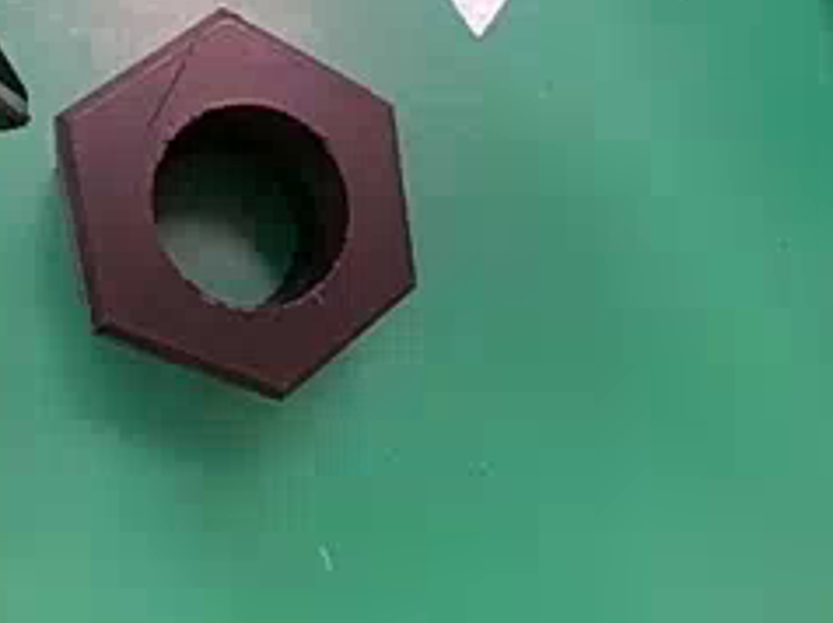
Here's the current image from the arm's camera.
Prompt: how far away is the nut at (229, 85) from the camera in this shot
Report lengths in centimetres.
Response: 19.0 centimetres.

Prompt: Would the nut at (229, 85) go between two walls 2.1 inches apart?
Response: Nope.

